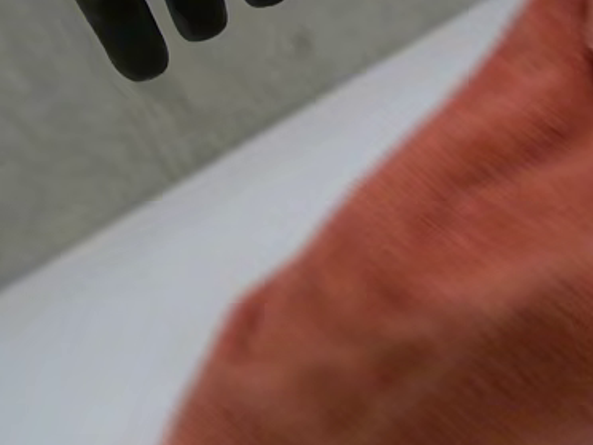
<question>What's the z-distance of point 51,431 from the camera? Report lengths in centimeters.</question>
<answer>It's 36 centimeters away.</answer>
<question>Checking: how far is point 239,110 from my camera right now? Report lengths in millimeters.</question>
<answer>It's 753 millimeters away.</answer>
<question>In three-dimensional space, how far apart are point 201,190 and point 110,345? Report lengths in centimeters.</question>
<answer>It's about 26 centimeters.</answer>
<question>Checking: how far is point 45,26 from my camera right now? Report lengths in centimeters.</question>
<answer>Its depth is about 65 centimeters.</answer>
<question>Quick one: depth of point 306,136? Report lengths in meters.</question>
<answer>Its depth is about 0.65 meters.</answer>
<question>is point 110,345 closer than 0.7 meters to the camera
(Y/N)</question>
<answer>Y</answer>
